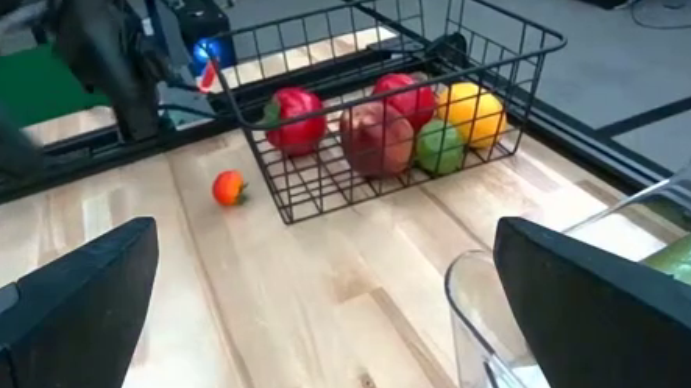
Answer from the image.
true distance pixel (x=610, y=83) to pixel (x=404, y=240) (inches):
85
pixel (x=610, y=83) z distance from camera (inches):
88
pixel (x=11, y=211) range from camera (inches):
20
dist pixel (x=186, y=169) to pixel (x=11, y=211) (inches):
8
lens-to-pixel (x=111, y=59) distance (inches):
11
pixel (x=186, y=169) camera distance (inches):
22
